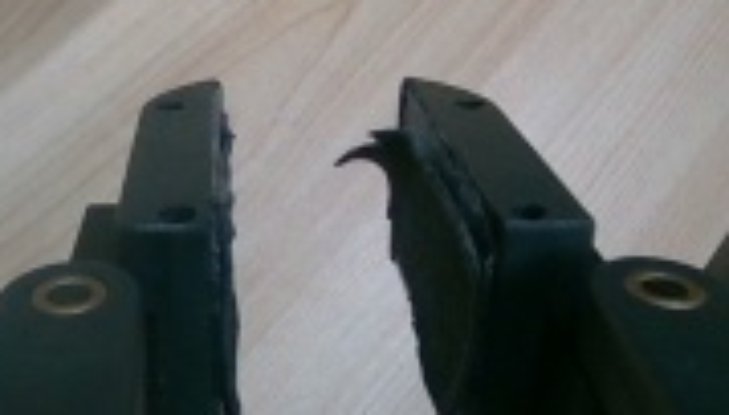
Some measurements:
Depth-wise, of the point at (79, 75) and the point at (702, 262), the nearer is the point at (79, 75).
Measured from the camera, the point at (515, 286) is 0.08 meters away.
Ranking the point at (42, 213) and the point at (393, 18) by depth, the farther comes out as the point at (393, 18).
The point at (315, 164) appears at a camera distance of 0.23 meters.
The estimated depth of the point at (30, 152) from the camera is 0.20 meters.
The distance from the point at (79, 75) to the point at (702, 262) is 0.18 meters.
